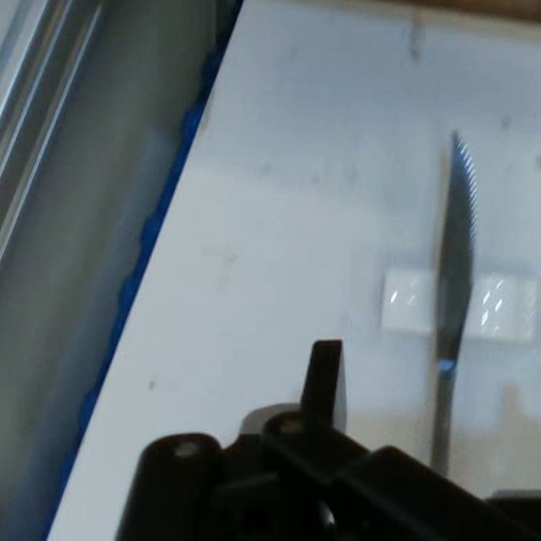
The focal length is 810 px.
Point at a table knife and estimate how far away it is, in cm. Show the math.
Pixel: (454, 275)
Endpoints: (435, 302), (468, 304)
Apparent span = sqrt((468 - 435)**2 + (304 - 302)**2) = 33 px
Actual span ~ 1.7 cm
Distance = focal length * actual span / apparent span = 810 * 1.7 / 33 = 41.7 cm
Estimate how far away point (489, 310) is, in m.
0.381
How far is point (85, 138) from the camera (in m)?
0.563
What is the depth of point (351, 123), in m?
0.434
